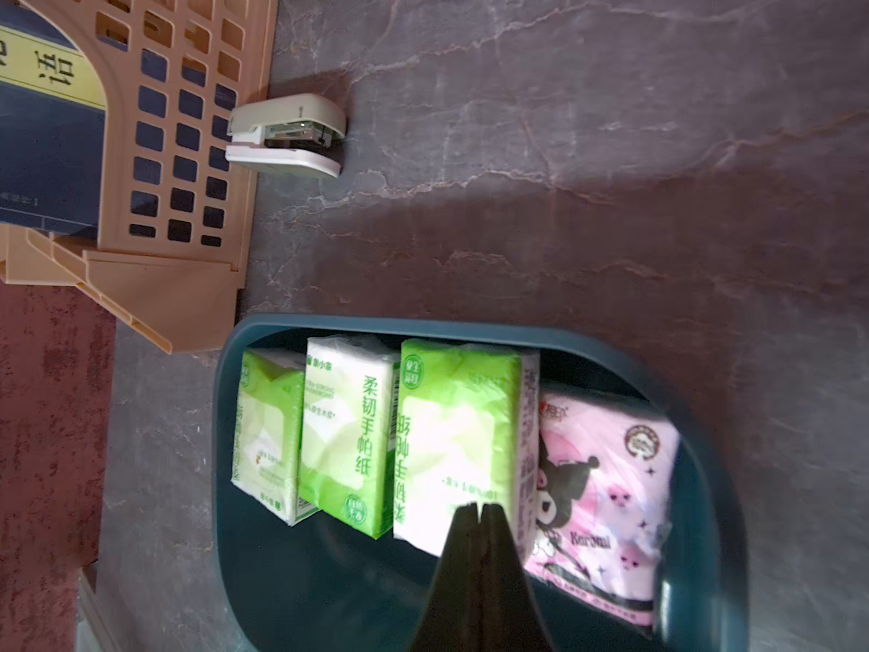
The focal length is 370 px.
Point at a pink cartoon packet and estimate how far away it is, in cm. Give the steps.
Location: (608, 440)
Opposite edges: (537, 499), (667, 514)
Apparent size = √((667 - 537)² + (514 - 499)²) = 131 px
True size ≈ 4.5 cm
Depth = focal length · true size / apparent size = 370 · 4.5 / 131 = 12.7 cm
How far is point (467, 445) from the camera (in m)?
0.127
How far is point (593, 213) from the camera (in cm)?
16.3
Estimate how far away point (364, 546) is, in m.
0.229
